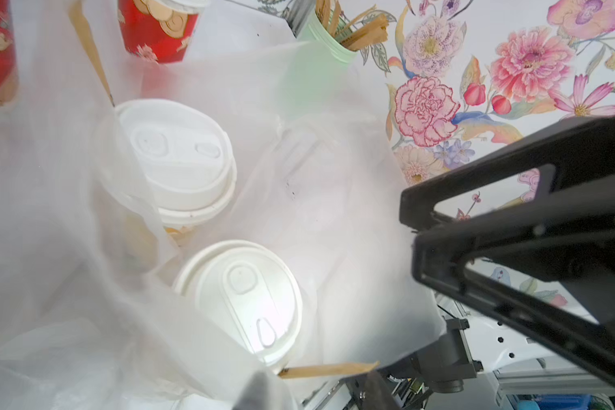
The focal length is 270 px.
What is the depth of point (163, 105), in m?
0.171
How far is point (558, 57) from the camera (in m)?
0.460
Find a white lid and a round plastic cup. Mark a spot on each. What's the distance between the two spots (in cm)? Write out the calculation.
White lid: at (181, 146), depth ≈ 16.7 cm
Round plastic cup: at (238, 283), depth ≈ 15.3 cm
Difference in the image plane ≈ 8.6 cm
Depth difference = 16.7 - 15.3 = 1.4 cm
Distance = √(difference in the image plane² + depth difference²) = √(8.6² + 1.4²) = 8.7 cm
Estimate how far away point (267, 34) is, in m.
0.633
